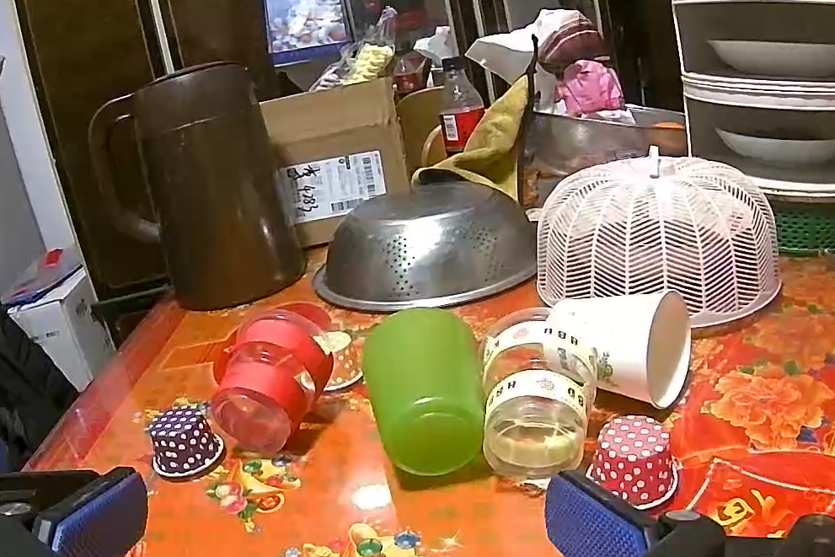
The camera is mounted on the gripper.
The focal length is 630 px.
1. Is the list [the green cup @ (423, 368), the white paper cup @ (643, 338)] already sorted by image x from smallest to largest, with x growing rightward?
A: yes
B: no
A: yes
2. To get the white paper cup @ (643, 338) out of the picture by the shortest sideways route, do I slide it left or right?
A: right
B: left
A: right
3. Would a sleeve tailored to the brown jug be too loose on the green cup @ (423, 368)?
A: no
B: yes
B: yes
4. If you extend the line from the brown jug through the green cup @ (423, 368) beyond the green cup @ (423, 368), does it keep heading right or left horizontally?
A: left
B: right
B: right
5. In a depth image where larger numbers mean farther from the camera, which would have the smaller value, the metal colander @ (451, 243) or the green cup @ (423, 368)?
A: the metal colander
B: the green cup
B: the green cup
6. Making a collage where they overlap and the real depth order is kept, which of the brown jug or the white paper cup @ (643, 338) goes behind?
A: the white paper cup
B: the brown jug
B: the brown jug
